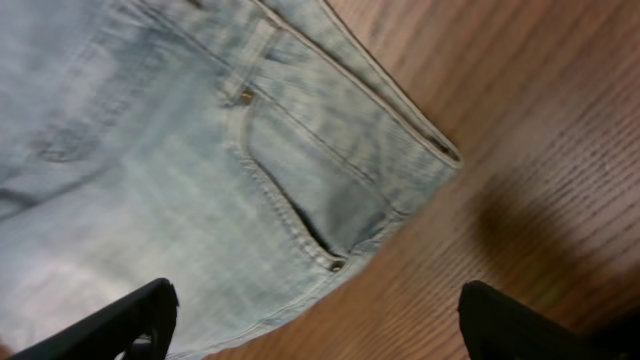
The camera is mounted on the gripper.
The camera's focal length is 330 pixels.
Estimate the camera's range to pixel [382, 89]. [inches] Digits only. 6.4
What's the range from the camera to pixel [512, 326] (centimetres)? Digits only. 6.9
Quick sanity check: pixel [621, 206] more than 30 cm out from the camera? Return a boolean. false
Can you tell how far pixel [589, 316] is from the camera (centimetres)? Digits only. 16.4
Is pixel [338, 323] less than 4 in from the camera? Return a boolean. false
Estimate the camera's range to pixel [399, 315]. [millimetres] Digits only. 217
